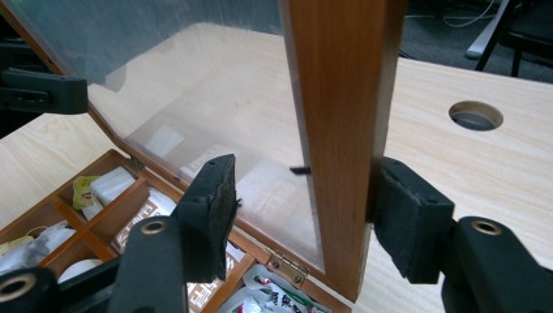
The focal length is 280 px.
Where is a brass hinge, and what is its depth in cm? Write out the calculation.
Pixel: (284, 266)
Edges: (270, 257), (304, 279)
Size in pixels = √((304 − 270)² + (279 − 257)²) = 40 px
True size ≈ 2.5 cm
Distance from the camera = focal length × true size ÷ size in pixels = 280 × 2.5 ÷ 40 = 17.5 cm
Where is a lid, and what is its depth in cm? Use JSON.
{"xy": [252, 78], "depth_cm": 6.6}
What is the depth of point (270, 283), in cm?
17.5
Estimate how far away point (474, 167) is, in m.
0.259
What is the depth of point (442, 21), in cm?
163.5
